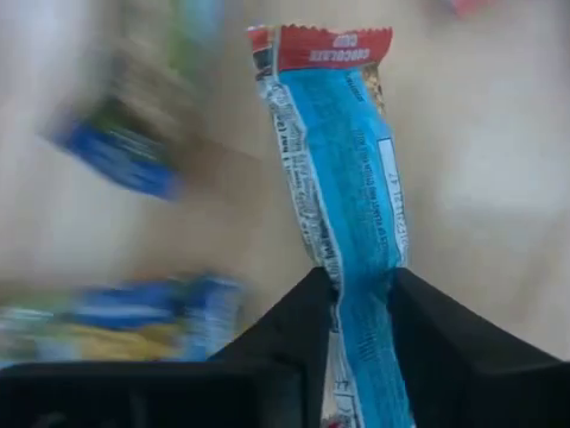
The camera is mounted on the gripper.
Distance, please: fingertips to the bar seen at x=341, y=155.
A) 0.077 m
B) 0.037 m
B) 0.037 m
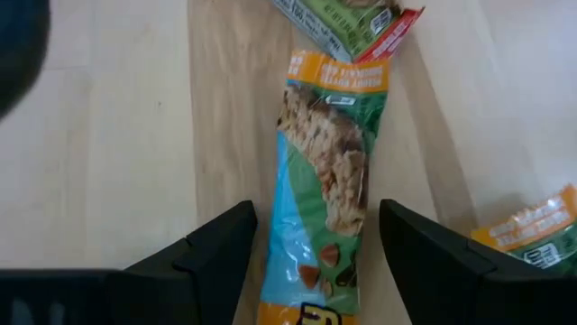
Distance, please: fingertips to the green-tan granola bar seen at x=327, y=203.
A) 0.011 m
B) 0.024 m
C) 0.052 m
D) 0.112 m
B) 0.024 m
